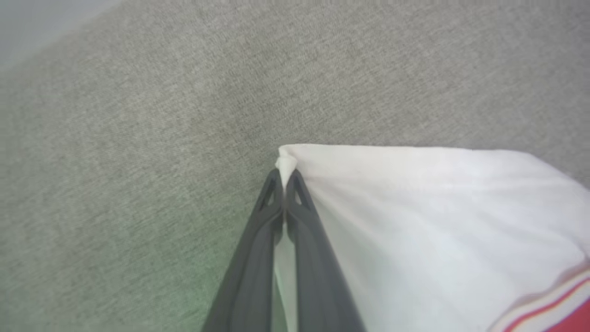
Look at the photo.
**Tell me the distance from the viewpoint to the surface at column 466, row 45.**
102 mm.

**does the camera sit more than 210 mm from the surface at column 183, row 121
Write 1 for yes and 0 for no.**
0

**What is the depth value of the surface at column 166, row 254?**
94 mm.

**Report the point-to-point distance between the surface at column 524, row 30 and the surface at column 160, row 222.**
192 mm.

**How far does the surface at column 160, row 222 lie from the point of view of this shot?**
95 mm.

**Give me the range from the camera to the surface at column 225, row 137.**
97 mm.

